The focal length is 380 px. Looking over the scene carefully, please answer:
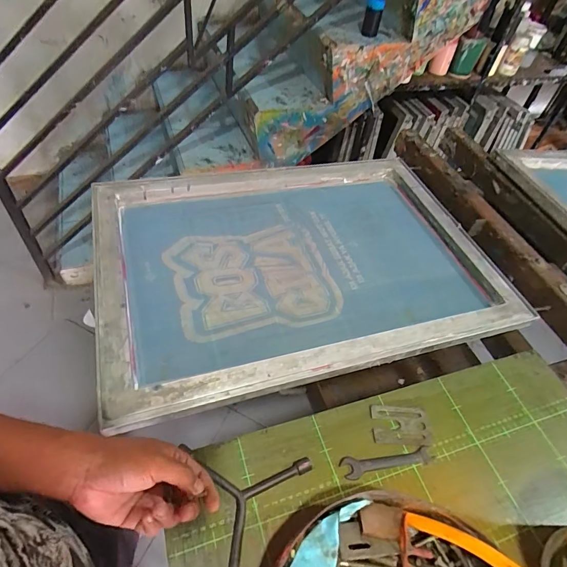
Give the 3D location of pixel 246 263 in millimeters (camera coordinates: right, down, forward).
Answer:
(-64, -34, 666)

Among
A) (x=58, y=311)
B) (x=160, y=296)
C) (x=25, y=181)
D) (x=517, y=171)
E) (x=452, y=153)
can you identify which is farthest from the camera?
(x=25, y=181)

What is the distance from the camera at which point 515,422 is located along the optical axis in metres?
0.541

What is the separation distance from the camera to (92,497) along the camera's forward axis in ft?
1.106

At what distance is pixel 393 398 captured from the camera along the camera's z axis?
543 mm

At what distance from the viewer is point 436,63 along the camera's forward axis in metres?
1.677

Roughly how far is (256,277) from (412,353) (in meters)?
0.276

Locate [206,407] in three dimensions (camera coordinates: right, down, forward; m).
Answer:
(-0.097, 0.157, 0.484)

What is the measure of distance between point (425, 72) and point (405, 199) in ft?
3.944

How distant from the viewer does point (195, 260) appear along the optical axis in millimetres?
658

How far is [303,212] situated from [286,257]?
135mm

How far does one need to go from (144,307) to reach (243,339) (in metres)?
0.160

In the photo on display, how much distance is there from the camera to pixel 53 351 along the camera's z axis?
5.295 ft

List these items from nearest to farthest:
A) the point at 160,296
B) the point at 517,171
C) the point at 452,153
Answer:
the point at 160,296, the point at 517,171, the point at 452,153

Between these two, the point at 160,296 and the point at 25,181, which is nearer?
the point at 160,296

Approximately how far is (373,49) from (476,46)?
2.228 feet

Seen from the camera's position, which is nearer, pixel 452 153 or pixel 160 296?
pixel 160 296

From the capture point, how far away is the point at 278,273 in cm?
66.0

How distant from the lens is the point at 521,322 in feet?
2.031

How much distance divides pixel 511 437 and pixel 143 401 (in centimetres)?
49.1

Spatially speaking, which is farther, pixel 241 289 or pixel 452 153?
pixel 452 153

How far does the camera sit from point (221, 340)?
1.838 ft

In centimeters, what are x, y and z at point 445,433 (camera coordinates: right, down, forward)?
(21.7, 20.2, 51.6)
